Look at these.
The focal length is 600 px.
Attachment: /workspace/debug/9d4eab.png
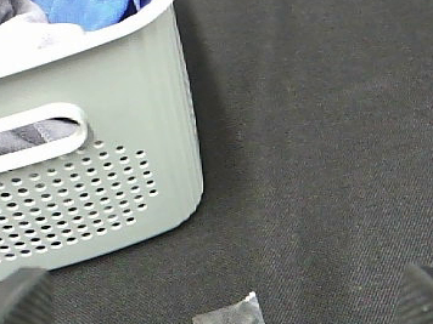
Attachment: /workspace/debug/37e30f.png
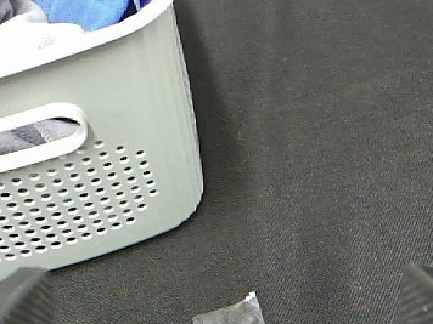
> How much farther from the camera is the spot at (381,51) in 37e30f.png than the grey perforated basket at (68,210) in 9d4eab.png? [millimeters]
158 millimeters.
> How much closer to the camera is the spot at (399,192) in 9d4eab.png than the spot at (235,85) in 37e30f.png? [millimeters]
95 millimeters.
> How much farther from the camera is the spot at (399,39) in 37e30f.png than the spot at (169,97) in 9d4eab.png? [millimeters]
199 millimeters.
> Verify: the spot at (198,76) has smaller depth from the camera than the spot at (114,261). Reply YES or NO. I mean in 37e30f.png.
NO.
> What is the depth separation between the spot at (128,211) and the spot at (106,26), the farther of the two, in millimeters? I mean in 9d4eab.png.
About 103 millimeters.
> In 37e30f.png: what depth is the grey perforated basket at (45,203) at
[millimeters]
About 367 millimeters.
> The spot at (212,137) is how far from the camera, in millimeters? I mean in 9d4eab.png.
About 493 millimeters.
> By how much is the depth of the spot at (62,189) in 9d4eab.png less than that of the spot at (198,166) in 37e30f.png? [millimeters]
64 millimeters.
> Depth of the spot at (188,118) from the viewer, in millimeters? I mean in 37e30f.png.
About 380 millimeters.
